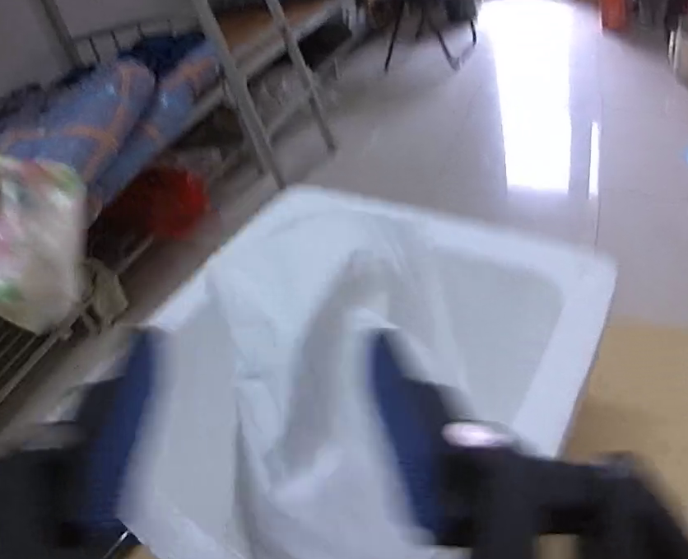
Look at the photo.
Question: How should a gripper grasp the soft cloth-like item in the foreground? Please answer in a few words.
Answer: Pinch a raised fold and lift gently.

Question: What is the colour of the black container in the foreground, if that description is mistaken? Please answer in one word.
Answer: White

Question: Let me know how far beyond the foam box located at x=532, y=308 the wooden table located at x=671, y=391 sits along the viewing direction. (in m)
Answer: ~0.09 metres

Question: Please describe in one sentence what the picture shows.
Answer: A blurry view past two dark gripper fingers shows a white container holding white fabric, with a metal-framed bunk bed and a shiny tiled floor behind it.

